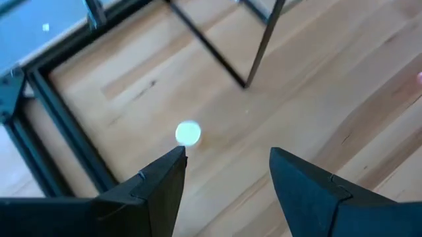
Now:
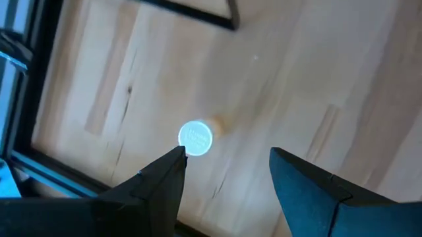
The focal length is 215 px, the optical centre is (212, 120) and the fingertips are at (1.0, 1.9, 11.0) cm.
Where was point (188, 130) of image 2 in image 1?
[186, 126]
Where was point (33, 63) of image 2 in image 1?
[101, 25]
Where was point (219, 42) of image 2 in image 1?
[229, 90]
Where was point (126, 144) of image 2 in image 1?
[125, 117]
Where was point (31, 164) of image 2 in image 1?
[43, 88]
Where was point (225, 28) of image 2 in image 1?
[239, 84]
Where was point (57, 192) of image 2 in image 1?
[48, 119]
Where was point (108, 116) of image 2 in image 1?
[124, 92]
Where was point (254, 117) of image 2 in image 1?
[225, 147]
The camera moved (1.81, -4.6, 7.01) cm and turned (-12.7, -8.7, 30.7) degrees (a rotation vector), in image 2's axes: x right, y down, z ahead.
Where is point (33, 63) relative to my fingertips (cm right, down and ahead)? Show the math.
In image 1: (101, 25)
Lens distortion: small
Corrected for the turn = (101, 25) rotated by (12.7, 8.7, -30.7) degrees = (86, 41)
Shift in x = 86 - 33 = 53 px
Pixels from centre = 86 - 212 = -126 px
Depth = (focal length * move right - pixels from centre * move ahead) / shift = (215 * 1.81 - (-126) * 7.01) / 53 = (389.15 - (-883.26)) / 53 = 1272.41 / 53 = 24.0 cm
Right of the camera: about -20.3 cm
Down from the camera: about -6.5 cm
From the fingertips = (right, down, depth) - fingertips = (-20.3, -6.5, 24.0) - (1.0, 1.9, 11.0) = (-21.3, -8.4, 13.0) cm
Would the fingertips close on that exact spot? no
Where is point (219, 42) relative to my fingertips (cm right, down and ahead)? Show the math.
In image 1: (229, 90)
Lens distortion: small
Corrected for the turn = (229, 90) rotated by (12.7, 8.7, -30.7) degrees = (231, 26)
Shift in y = 26 - 42 = -16 px
Pixels from centre = 26 - 120 = -94 px
Depth = (focal length * move down - pixels from centre * move ahead) / shift = (215 * (-4.6) - (-94) * 7.01) / (-16) = (-989 - (-658.94)) / (-16) = -330.06 / (-16) = 20.6 cm
Right of the camera = (x - centre x) * depth / focal length = (219 - 212) * 20.6 / 215 = 0.7 cm
Down from the camera = (y - centre y) * depth / focal length = (42 - 120) * 20.6 / 215 = -7.5 cm
From the fingertips = (right, down, depth) - fingertips = (0.7, -7.5, 20.6) - (1.0, 1.9, 11.0) = (-0.3, -9.4, 9.6) cm
Would the fingertips close on that exact spot? no
